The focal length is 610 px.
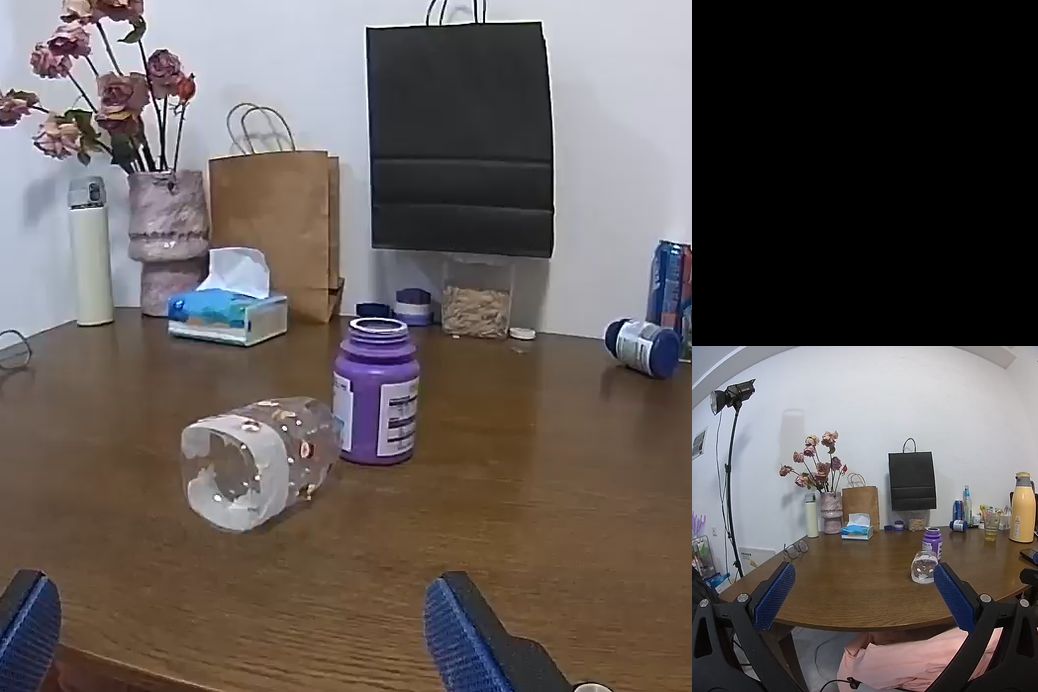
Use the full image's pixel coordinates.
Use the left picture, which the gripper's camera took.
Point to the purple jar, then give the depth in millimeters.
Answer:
[377, 392], 432 millimeters

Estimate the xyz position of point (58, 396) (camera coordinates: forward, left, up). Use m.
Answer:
(0.581, 0.298, -0.049)

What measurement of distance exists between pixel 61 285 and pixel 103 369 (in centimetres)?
56.3

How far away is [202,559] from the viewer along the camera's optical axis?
0.319 metres

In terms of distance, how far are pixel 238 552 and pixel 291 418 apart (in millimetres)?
89

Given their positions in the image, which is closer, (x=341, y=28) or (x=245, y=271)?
(x=245, y=271)

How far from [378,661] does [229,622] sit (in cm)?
7.6

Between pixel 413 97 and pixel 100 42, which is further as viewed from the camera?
pixel 100 42

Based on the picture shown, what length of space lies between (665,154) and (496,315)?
0.401 metres

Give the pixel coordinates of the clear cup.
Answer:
(259, 474)

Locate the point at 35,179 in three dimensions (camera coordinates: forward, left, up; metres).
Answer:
(1.087, 0.614, 0.355)

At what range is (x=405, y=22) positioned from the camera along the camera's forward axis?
0.881 m

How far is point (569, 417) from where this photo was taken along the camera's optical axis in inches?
22.34

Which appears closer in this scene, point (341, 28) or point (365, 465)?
point (365, 465)

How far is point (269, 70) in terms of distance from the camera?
3.105ft

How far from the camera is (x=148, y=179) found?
35.72 inches

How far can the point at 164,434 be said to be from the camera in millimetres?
495

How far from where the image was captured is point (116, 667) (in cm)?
23.1

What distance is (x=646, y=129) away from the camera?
0.841m
